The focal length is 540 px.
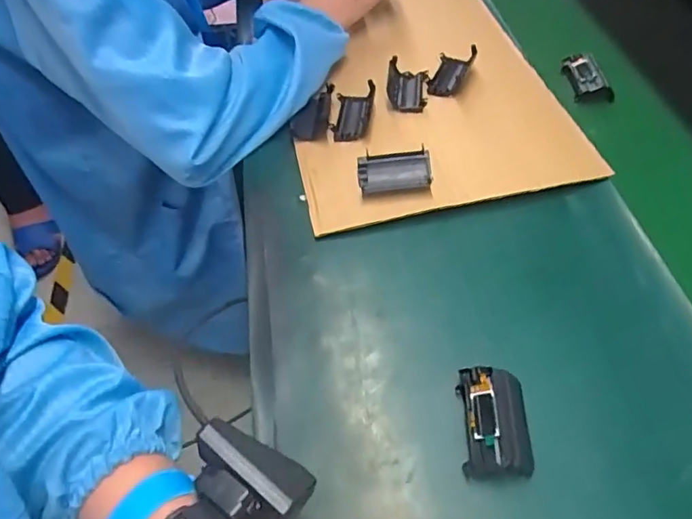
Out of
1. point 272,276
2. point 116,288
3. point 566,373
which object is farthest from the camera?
point 116,288

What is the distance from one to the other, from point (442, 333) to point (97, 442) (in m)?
0.255

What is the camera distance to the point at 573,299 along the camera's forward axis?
450mm

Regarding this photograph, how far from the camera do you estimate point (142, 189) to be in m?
0.735

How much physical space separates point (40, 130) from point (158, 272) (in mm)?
251

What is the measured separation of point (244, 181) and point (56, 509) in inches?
13.82

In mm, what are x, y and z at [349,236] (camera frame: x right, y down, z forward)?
(3, -21, 500)

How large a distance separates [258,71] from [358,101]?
0.116m

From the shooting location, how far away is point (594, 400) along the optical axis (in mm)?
405

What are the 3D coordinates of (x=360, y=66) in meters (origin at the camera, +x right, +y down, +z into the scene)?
(0.018, -0.235, 0.647)

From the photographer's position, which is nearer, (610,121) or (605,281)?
(605,281)

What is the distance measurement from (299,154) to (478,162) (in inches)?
7.31

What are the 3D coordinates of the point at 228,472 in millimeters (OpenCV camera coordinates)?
(-64, 116, 303)

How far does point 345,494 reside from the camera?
36.9cm

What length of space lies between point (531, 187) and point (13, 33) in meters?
0.543

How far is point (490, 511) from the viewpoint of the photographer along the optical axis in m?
0.361

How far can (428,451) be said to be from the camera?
38.5 cm

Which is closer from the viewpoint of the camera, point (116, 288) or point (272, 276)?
point (272, 276)

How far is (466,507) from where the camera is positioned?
1.190 ft

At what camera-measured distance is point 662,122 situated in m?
0.602

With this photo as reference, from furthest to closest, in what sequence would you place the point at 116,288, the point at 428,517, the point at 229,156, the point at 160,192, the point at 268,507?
the point at 116,288
the point at 160,192
the point at 229,156
the point at 428,517
the point at 268,507

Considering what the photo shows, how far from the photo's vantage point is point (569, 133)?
536 mm
